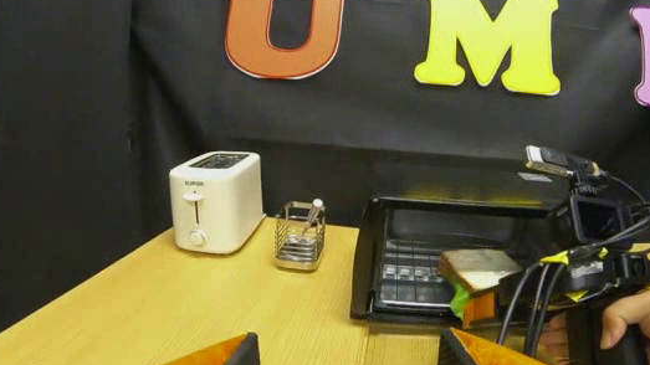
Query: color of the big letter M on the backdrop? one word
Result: yellow
Query: At what distance from the camera does the toaster near (215, 200) appear? Give it in centimeters. Use a full sentence.
Result: Looking through the camera, the toaster near (215, 200) is about 60.0 centimeters away.
Query: between the point at (337, 273) and the point at (144, 355) which is further from camera
Use a full sentence.
Result: Between the point at (337, 273) and the point at (144, 355), the more distant from the lens is the point at (337, 273).
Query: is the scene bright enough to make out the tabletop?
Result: yes, it's well lit
Query: Please tell me the depth of the point at (90, 102) as seen from the camera. Give it in centimeters. Use a full sentence.
Result: Measured from the camera, the point at (90, 102) is 74.3 centimeters away.
Query: Calculate the distance from the point at (27, 106) to the toaster near (215, 200). Give it in centimeters. Use a full sentence.
Result: From the point at (27, 106) to the toaster near (215, 200) it is 45.3 centimeters.
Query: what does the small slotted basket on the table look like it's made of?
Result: shiny metal, probably steel
